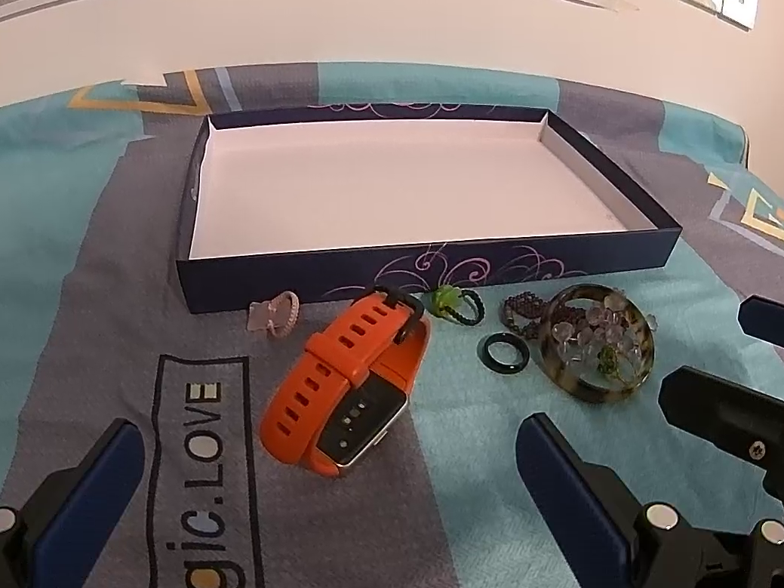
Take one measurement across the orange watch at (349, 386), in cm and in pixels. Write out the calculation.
Actual span: about 6.1 cm
Endpoints: (302, 465), (405, 293)
Span in the image = sqrt((405 - 302)^2 + (465 - 293)^2) = 200 px
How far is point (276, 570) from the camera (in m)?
0.13
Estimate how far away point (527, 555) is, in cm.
13.2
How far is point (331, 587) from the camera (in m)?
0.13
